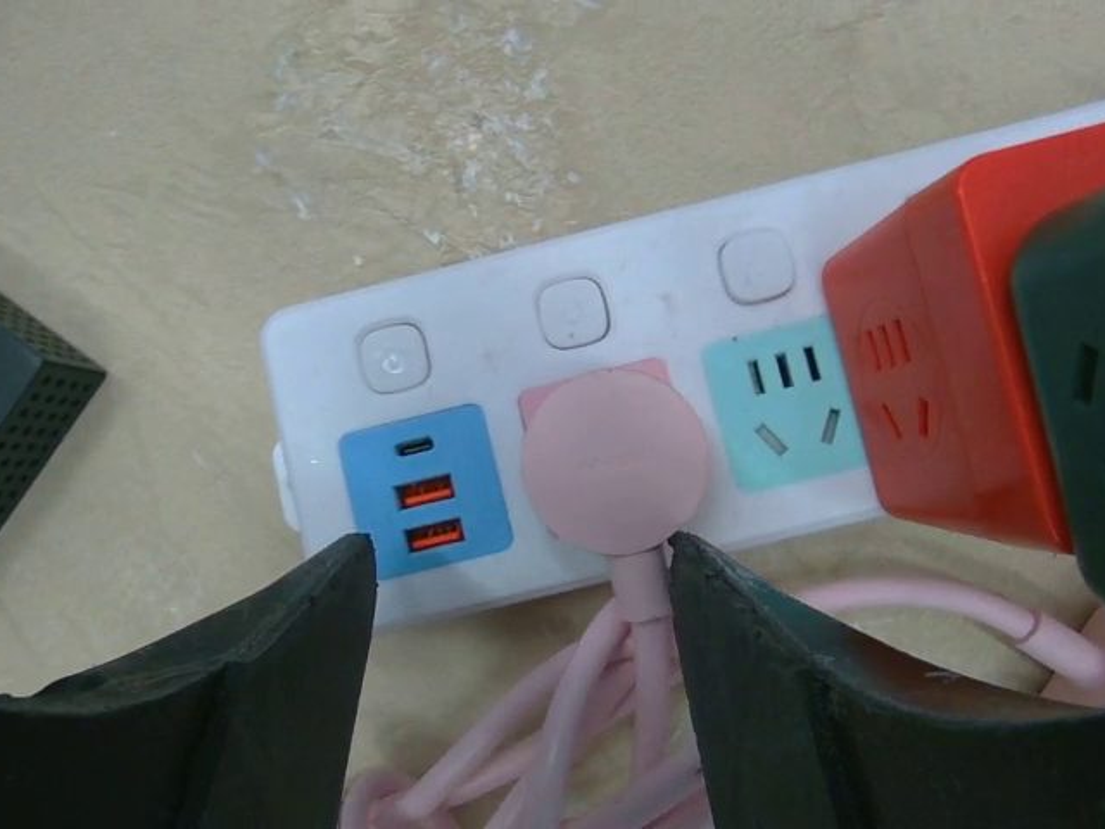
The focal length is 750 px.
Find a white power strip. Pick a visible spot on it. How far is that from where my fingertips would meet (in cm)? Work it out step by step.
Where the fingertips would meet: pixel (522, 558), depth ≈ 14.8 cm
White power strip: pixel (682, 285), depth ≈ 16.8 cm
Forward = object depth − fingertip depth = 16.8 − 14.8 = 2.0 cm
Right of the fingertips ≈ 3.6 cm
Down from the fingertips ≈ -5.7 cm
Straight-line distance = √(forward² + right² + down²) = √(2.0² + 3.6² + (-5.7)²) = 7.0 cm
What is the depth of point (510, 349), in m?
0.17
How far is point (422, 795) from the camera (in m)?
0.17
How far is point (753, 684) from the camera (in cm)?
9.5
